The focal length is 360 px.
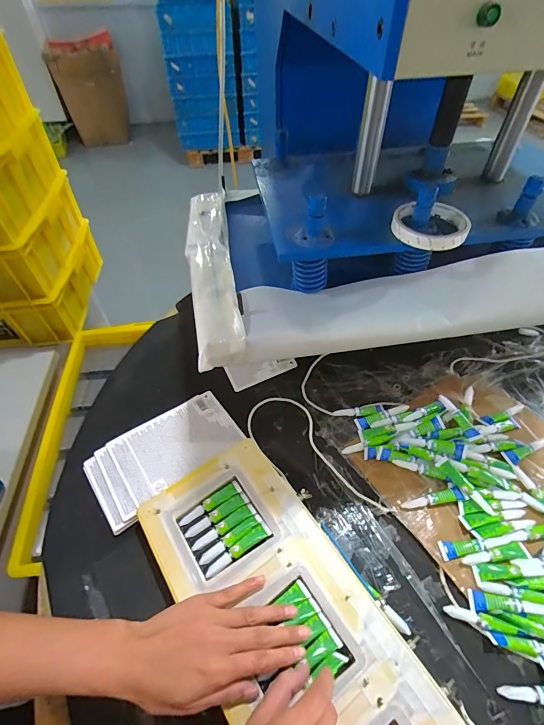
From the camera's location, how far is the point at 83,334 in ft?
3.031

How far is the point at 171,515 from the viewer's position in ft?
1.411

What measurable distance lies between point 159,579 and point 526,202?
25.50 inches

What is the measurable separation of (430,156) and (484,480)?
444mm

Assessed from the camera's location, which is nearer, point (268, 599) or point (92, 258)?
point (268, 599)

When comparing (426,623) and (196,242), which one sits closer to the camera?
(426,623)

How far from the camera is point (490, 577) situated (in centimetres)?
40.3

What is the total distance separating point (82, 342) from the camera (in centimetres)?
92.5

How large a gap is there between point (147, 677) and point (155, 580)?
0.434ft

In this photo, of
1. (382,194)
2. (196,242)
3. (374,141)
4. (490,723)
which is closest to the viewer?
(490,723)

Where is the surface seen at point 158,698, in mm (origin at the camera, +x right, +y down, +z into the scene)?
(-95, 281, 299)

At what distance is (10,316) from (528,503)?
3.460ft

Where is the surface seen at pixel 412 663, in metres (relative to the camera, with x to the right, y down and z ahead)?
(0.134, 0.287, 0.340)

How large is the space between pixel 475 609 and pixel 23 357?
103.1 centimetres

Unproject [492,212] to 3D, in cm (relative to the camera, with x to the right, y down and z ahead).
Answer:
(29.7, -20.2, 48.1)

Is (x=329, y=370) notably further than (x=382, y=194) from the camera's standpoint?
Yes

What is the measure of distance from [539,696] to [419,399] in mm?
339

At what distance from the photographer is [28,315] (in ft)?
2.780

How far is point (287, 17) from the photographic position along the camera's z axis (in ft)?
1.738

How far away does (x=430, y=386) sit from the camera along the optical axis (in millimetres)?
574

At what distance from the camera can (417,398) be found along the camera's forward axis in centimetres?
55.7

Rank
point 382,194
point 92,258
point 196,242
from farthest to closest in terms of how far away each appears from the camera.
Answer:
point 92,258 > point 196,242 > point 382,194

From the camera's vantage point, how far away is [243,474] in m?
0.460
